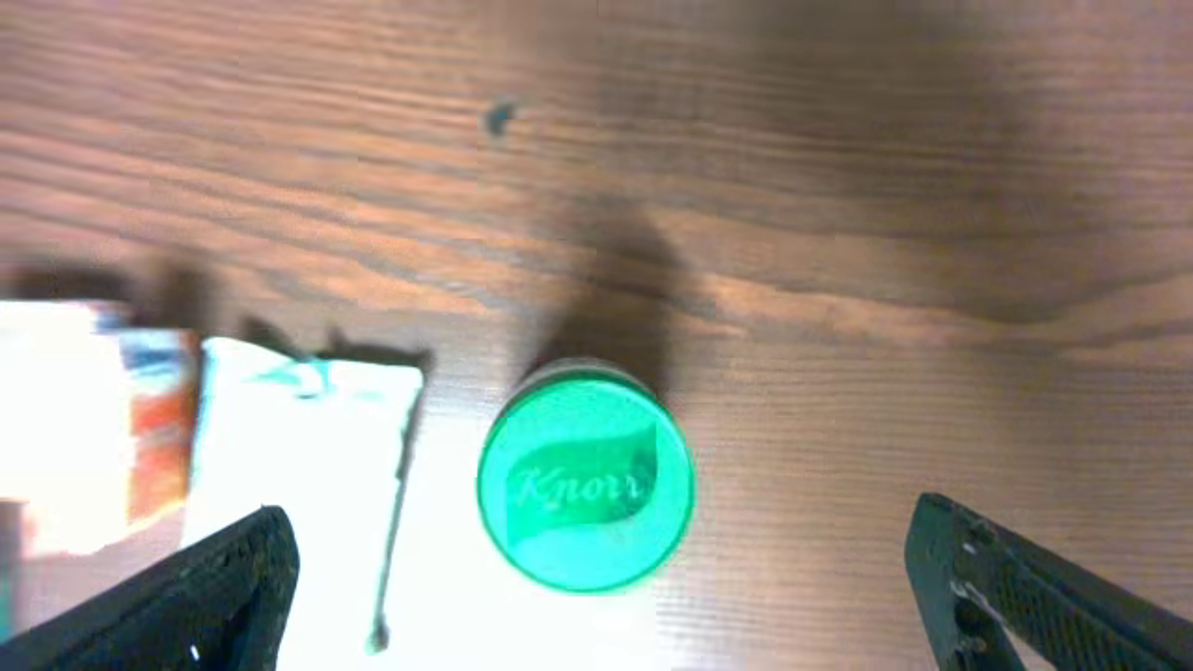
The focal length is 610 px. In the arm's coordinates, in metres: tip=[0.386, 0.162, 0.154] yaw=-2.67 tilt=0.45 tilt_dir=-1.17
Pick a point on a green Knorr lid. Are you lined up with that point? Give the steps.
Green Knorr lid: at (586, 481)
Going straight down, the gripper lands at: (581, 457)
Error right in the picture ~ 0.002 m
Error up in the picture ~ -0.007 m
Picture right, in the arm's axes = (cos(yaw), sin(yaw)) = (cos(-2.67), sin(-2.67)) = (-0.891, -0.454)
Picture up, in the arm's axes = (-sin(yaw), cos(yaw)) = (0.454, -0.891)
Move = error right * picture right + error up * picture up = 0.002 * (-0.891, -0.454) + (-0.007) * (0.454, -0.891) = (-0.005, 0.005) m
New position = tip + move = (0.386, 0.162) + (-0.005, 0.005) = (0.381, 0.167) m
Length of the move = sqrt((-0.005)**2 + 0.005**2) = 0.007 m
Lined up (within 0.02 m)? 0.007 < 0.02, so yes
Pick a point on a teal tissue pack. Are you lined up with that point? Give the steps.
Teal tissue pack: at (308, 485)
Going straight down, the gripper lands at: (581, 457)
Error right in the picture ~ -0.105 m
Error up in the picture ~ -0.024 m
Picture right, in the arm's axes = (cos(yaw), sin(yaw)) = (cos(-2.67), sin(-2.67)) = (-0.891, -0.454)
Picture up, in the arm's axes = (-sin(yaw), cos(yaw)) = (0.454, -0.891)
Move = error right * picture right + error up * picture up = -0.105 * (-0.891, -0.454) + (-0.024) * (0.454, -0.891) = (0.083, 0.069) m
New position = tip + move = (0.386, 0.162) + (0.083, 0.069) = (0.469, 0.231) m
Length of the move = sqrt(0.083**2 + 0.069**2) = 0.108 m
Lined up (within 0.02 m)? 0.108 >= 0.02, so no
